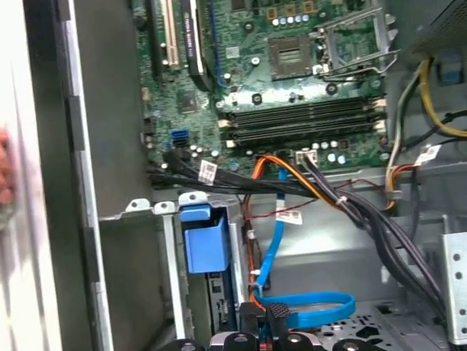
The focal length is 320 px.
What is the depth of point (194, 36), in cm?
26.1
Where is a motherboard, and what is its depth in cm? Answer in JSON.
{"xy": [249, 77], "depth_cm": 32.8}
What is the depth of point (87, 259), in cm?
18.3
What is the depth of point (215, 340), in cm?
11.8
